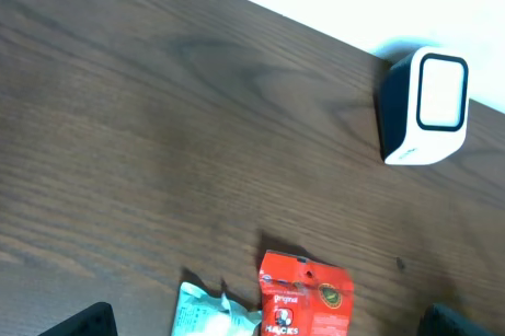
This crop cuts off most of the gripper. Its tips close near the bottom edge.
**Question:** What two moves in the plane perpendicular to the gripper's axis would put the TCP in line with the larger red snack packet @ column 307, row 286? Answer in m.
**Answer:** right 0.043, down 0.163

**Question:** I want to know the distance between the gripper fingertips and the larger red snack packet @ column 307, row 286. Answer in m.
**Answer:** 0.268

